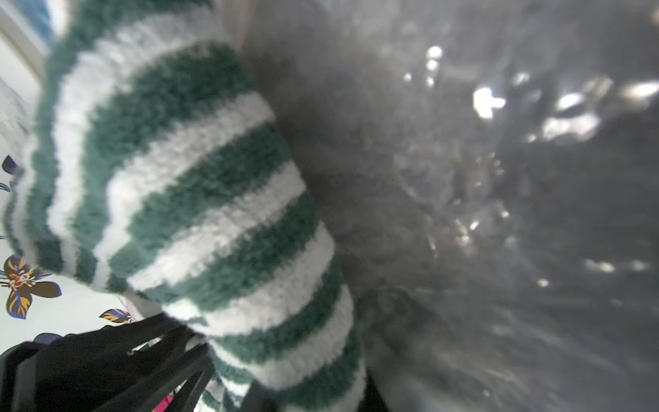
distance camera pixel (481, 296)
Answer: 2.4 in, roughly.
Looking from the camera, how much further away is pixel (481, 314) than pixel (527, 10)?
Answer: 0.9 in.
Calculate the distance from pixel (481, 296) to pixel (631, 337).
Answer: My estimate is 0.9 in.
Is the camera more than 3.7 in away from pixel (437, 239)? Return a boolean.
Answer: False
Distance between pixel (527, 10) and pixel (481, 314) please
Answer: Approximately 2.1 in.
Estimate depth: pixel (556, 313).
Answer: The camera is 2.1 in from pixel (556, 313).
